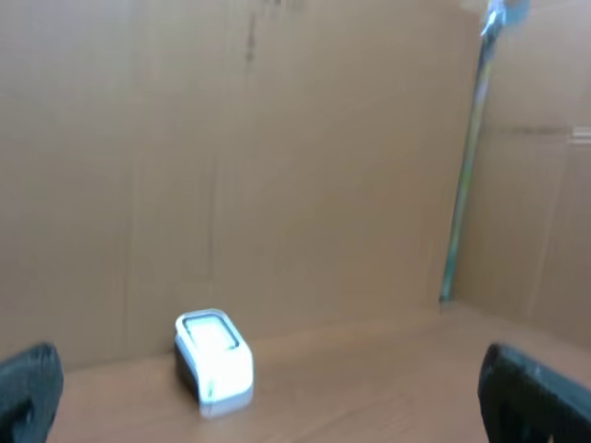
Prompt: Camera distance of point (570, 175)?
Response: about 93 centimetres

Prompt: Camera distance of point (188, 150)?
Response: about 64 centimetres

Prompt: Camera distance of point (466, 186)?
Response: about 109 centimetres

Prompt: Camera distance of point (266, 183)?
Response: about 74 centimetres

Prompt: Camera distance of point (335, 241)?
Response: about 86 centimetres

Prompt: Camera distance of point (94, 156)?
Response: about 56 centimetres

